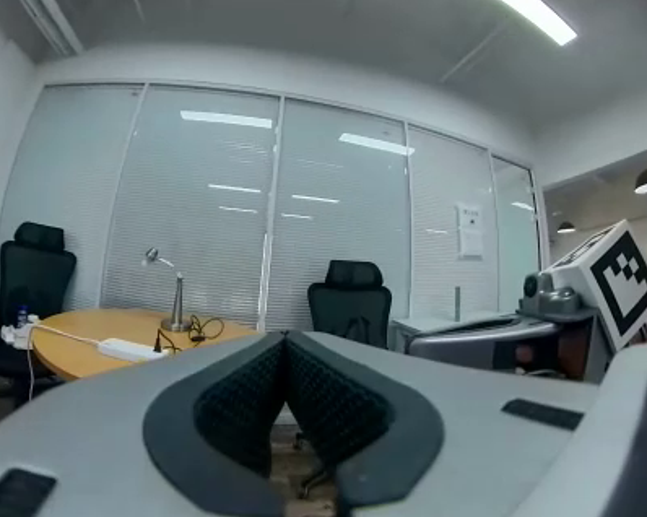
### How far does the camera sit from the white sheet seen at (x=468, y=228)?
213 centimetres

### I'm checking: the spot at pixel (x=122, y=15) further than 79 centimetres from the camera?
yes

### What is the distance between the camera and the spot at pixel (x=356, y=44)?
183 centimetres

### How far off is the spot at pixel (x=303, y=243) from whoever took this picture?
165 centimetres

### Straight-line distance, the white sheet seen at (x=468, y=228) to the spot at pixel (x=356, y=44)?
205 centimetres

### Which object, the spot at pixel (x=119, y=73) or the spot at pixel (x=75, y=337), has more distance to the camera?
the spot at pixel (x=119, y=73)

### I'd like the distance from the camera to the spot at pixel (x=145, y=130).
130 centimetres

